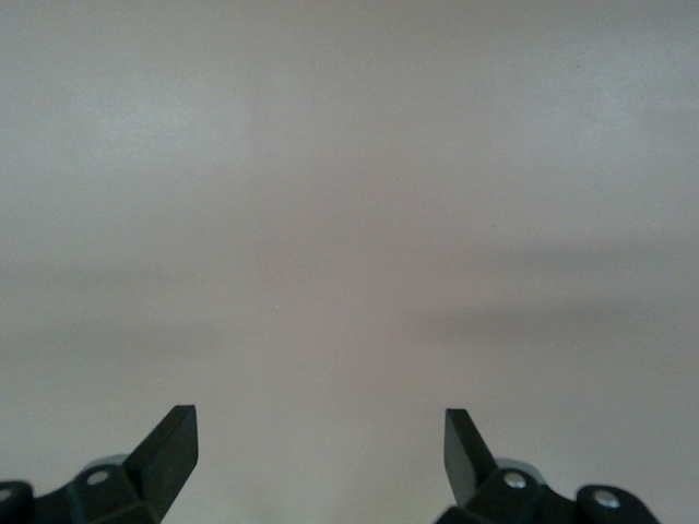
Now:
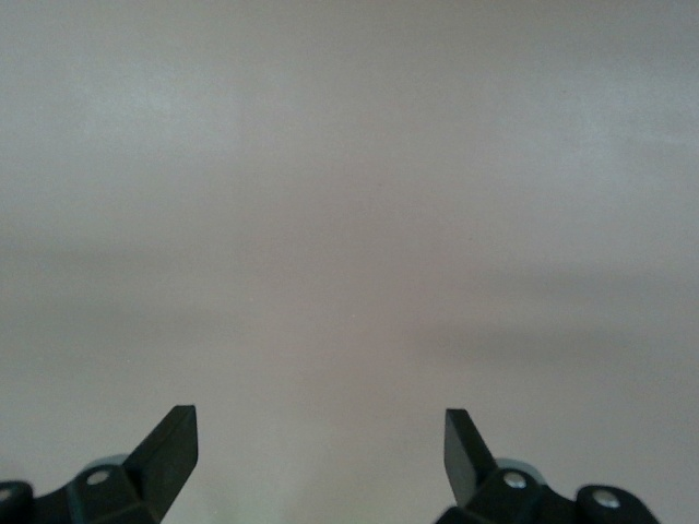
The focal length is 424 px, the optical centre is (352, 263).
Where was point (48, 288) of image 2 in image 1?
[73, 314]
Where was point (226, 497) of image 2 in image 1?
[269, 506]
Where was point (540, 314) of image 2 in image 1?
[571, 296]
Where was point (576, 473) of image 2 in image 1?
[620, 453]
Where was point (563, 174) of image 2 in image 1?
[583, 150]
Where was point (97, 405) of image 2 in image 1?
[132, 426]
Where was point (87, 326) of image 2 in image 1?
[116, 349]
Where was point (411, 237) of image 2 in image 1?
[433, 229]
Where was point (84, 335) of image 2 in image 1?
[113, 358]
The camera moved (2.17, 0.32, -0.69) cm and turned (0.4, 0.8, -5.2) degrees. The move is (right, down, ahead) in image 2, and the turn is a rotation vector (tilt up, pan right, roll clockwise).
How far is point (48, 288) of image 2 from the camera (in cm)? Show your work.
Match in image 1: (73, 314)
Lens distortion: small
Without the rotation = (73, 314) rotated by (-0.4, -0.8, 5.2) degrees = (61, 291)
Parallax in x = 61 - 48 = 13 px
Pixels from centre = 61 - 352 = -291 px
Depth = (focal length * move right - pixels from centre * move ahead) / parallax = (424 * 2.17 - (-291) * (-0.69)) / 13 = (920.08 - 200.79) / 13 = 719.29 / 13 = 55.3 cm
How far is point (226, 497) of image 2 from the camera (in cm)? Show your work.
Match in image 1: (269, 506)
Lens distortion: small
Without the rotation = (269, 506) rotated by (-0.4, -0.8, 5.2) degrees = (240, 502)
Parallax in x = 240 - 226 = 14 px
Pixels from centre = 240 - 352 = -112 px
Depth = (focal length * move right - pixels from centre * move ahead) / parallax = (424 * 2.17 - (-112) * (-0.69)) / 14 = (920.08 - 77.28) / 14 = 842.8 / 14 = 60.2 cm
